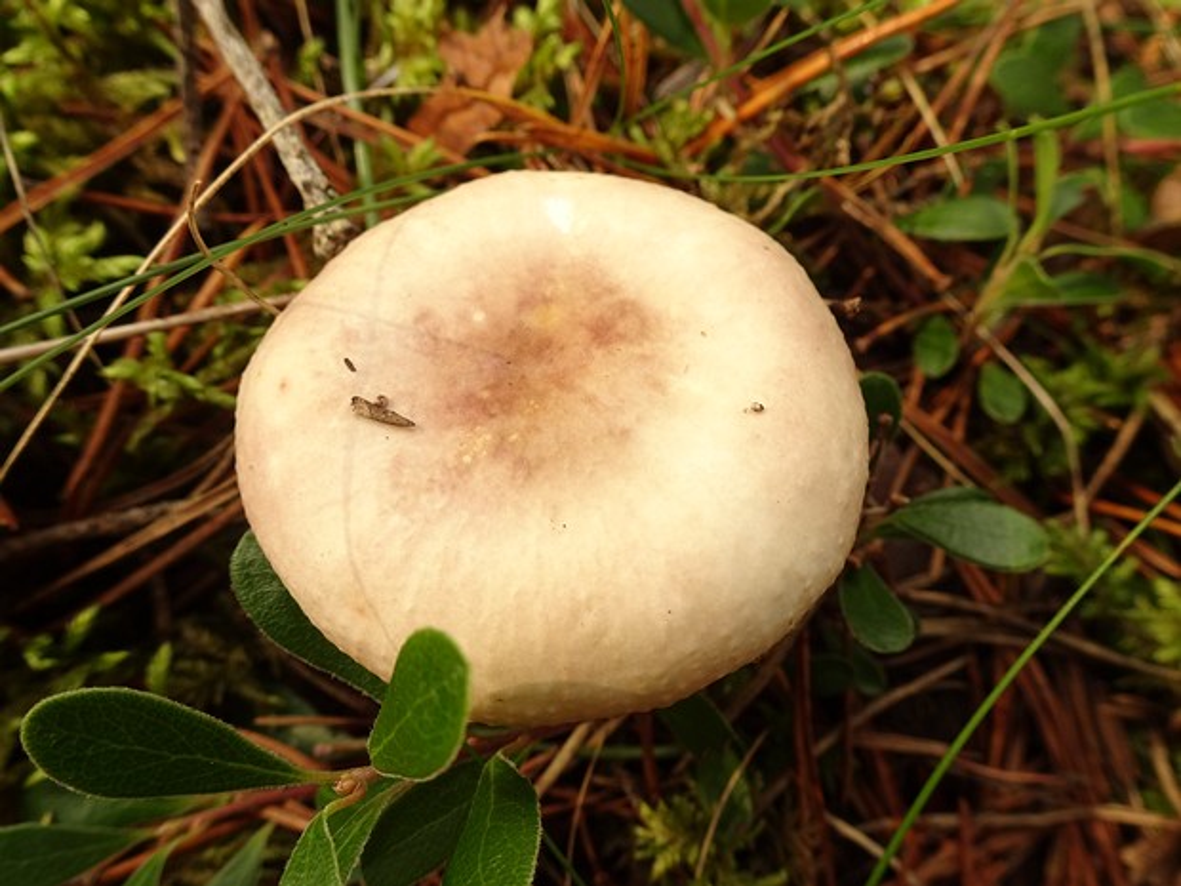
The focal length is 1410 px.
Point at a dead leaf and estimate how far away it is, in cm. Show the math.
Location: (473, 73)
Edges: (437, 141), (507, 25)
Apparent span = sqrt((507 - 437)^2 + (141 - 25)^2) = 135 px
Real span ≈ 1.6 cm
Distance from the camera = focal length * real span / apparent span = 1410 * 1.6 / 135 = 16.7 cm
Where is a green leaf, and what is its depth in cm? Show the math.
Location: (143, 745)
Edges: (21, 726), (311, 780)
Apparent span = sqrt((311 - 21)^2 + (780 - 726)^2) = 295 px
Real span ≈ 2.3 cm
Distance from the camera = focal length * real span / apparent span = 1410 * 2.3 / 295 = 11.0 cm
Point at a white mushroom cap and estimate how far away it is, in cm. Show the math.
Location: (557, 441)
Edges: (242, 435), (865, 452)
Apparent span = sqrt((865 - 242)^2 + (452 - 435)^2) = 623 px
Real span ≈ 5.3 cm
Distance from the camera = focal length * real span / apparent span = 1410 * 5.3 / 623 = 12.0 cm
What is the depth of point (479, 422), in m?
0.122
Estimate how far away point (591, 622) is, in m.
0.112
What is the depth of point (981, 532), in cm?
14.4
